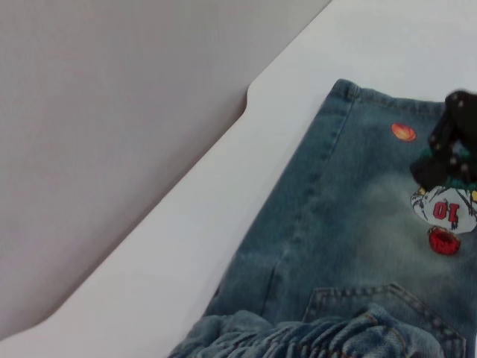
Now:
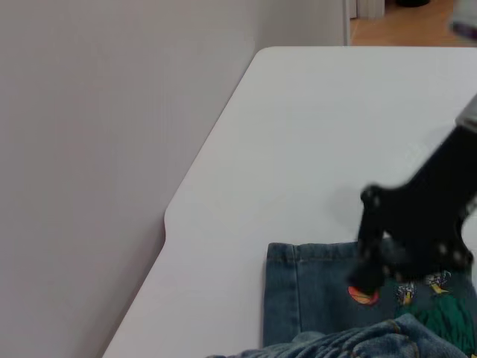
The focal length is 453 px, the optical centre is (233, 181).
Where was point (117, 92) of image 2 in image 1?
out of view
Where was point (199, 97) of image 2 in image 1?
out of view
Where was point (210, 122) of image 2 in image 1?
[307, 19]
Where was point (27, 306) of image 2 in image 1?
[126, 114]
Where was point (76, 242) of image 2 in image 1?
[176, 76]
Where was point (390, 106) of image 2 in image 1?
out of view
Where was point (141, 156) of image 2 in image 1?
[245, 21]
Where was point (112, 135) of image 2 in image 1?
out of view
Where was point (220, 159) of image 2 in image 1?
[310, 54]
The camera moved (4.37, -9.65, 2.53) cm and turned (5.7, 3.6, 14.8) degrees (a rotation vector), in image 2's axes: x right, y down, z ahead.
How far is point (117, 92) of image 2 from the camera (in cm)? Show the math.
In image 1: out of view, so can't triangulate
Depth ≈ 45.6 cm
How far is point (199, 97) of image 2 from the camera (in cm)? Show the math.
In image 1: out of view, so can't triangulate
Depth ≈ 61.4 cm
